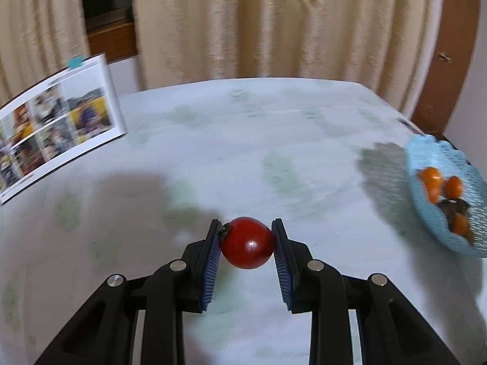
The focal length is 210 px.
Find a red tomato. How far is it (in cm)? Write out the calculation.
Pixel: (247, 243)
Opposite edges: (223, 255), (271, 230)
Apparent span = sqrt((271 - 223)^2 + (255 - 230)^2) = 54 px
Real span ≈ 2.9 cm
Depth = focal length * real span / apparent span = 210 * 2.9 / 54 = 11.3 cm
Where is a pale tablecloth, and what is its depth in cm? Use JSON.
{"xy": [214, 150], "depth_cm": 28.1}
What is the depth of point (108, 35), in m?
0.45
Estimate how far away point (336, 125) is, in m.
0.34
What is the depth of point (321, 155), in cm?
28.1
